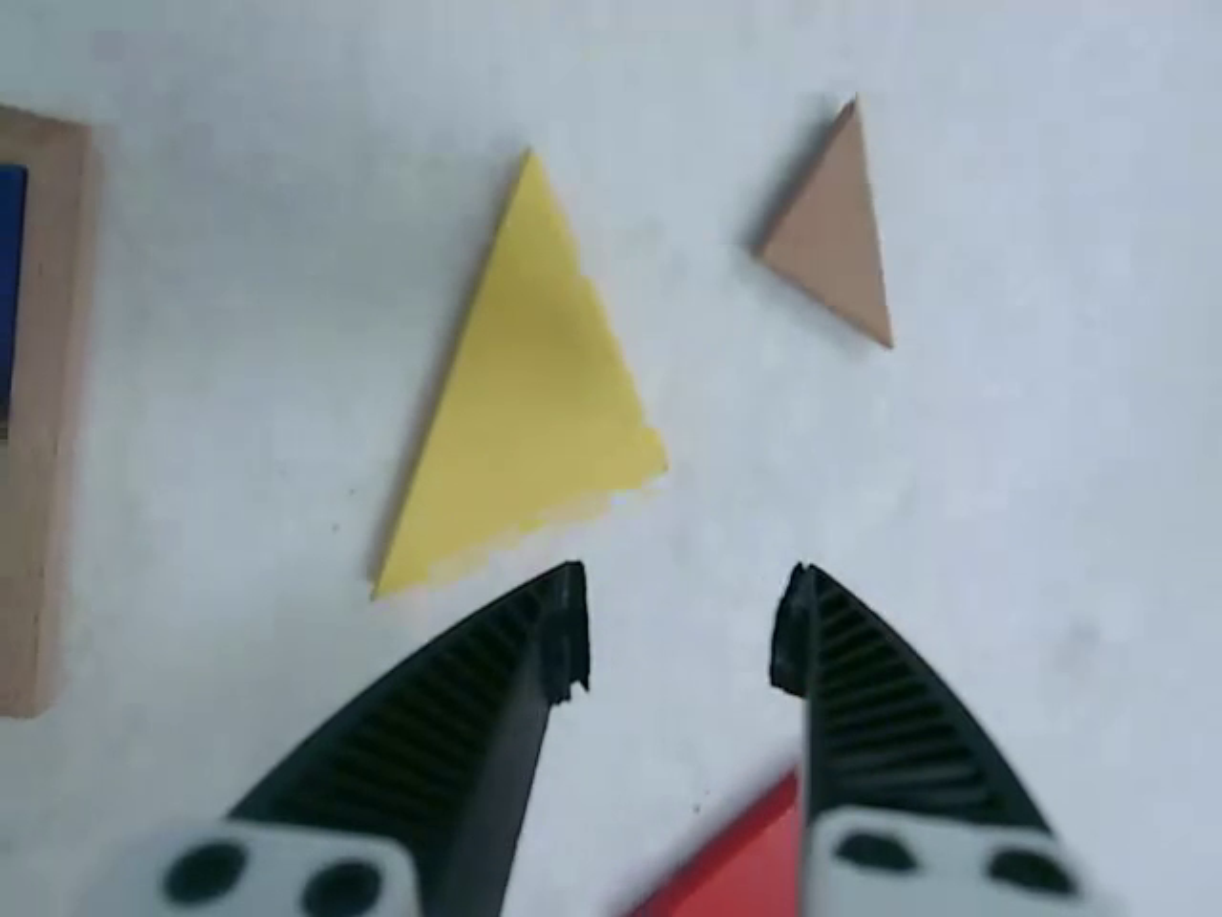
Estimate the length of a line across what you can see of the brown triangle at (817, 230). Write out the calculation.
Real size ≈ 2.3 cm
Edges: (751, 240), (874, 222)
Size in the image = √((874 - 751)² + (240 - 222)²) = 124 px
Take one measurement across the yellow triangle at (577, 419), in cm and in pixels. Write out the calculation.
Real size ≈ 4.5 cm
Edges: (446, 372), (665, 452)
Size in the image = √((665 - 446)² + (452 - 372)²) = 233 px
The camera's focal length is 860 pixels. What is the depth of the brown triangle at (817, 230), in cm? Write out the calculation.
Depth = focal length · real size / size in the image = 860 · 2.3 / 124 = 16.0 cm
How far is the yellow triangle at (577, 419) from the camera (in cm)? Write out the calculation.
Depth = focal length · real size / size in the image = 860 · 4.5 / 233 = 16.6 cm
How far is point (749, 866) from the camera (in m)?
0.19
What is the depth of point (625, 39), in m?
0.16
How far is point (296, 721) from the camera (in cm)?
18.8
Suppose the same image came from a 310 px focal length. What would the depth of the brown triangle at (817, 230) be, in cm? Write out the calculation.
Depth = focal length · real size / size in the image = 310 · 2.3 / 124 = 5.8 cm
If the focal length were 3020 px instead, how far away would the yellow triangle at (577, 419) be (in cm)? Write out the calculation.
Depth = focal length · real size / size in the image = 3020 · 4.5 / 233 = 58.3 cm
